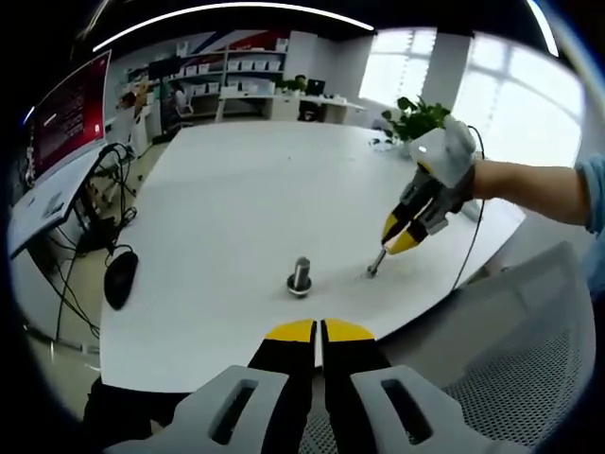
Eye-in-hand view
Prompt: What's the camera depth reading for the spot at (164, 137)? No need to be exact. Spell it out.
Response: One hundred seven inches

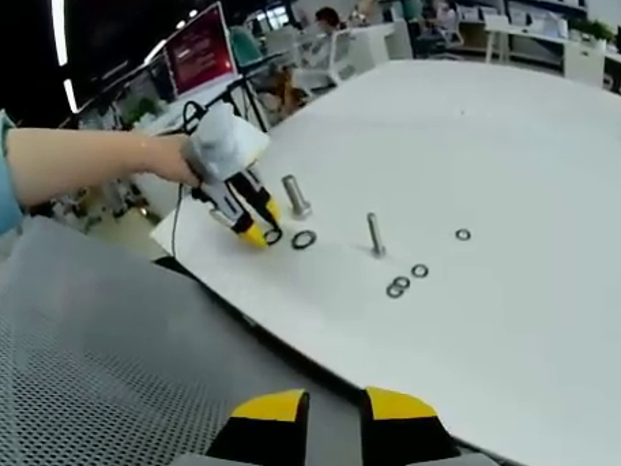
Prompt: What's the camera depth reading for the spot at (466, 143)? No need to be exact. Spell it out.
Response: Eighteen inches

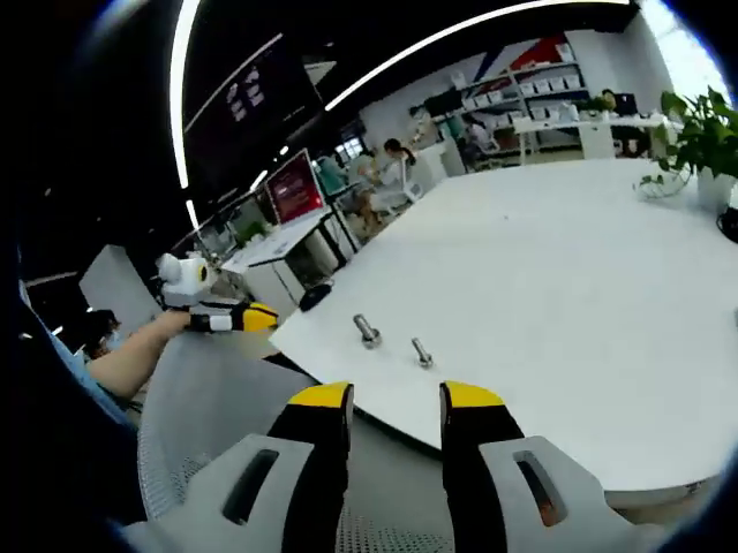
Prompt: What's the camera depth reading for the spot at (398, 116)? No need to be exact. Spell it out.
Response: One hundred eighty-seven inches

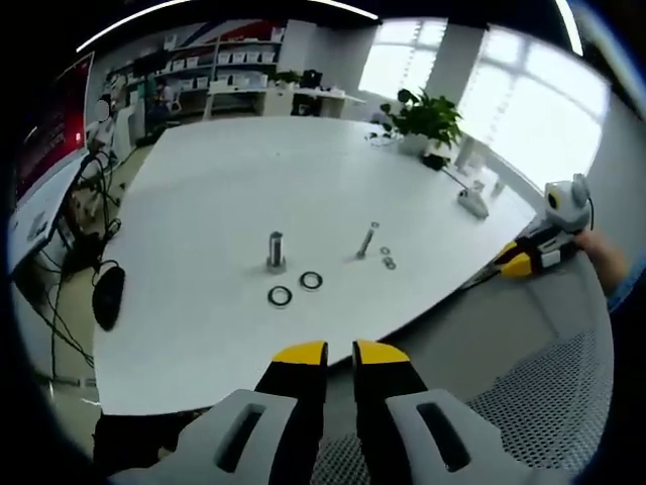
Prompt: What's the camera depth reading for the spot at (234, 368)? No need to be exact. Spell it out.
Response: Eight inches

